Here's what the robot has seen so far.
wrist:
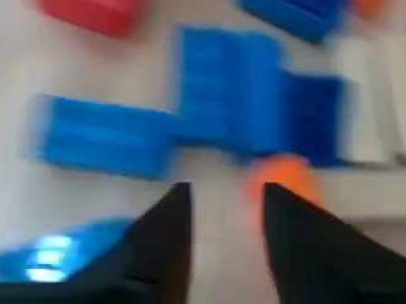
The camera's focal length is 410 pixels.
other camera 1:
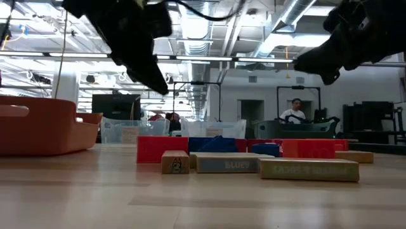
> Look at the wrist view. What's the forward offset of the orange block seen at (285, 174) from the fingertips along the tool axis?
2.9 inches ahead.
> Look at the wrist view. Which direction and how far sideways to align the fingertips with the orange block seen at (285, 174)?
1.4 inches to the right, approximately.
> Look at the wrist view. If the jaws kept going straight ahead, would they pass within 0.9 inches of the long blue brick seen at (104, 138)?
no
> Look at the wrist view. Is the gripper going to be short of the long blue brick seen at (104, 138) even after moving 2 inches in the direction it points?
yes
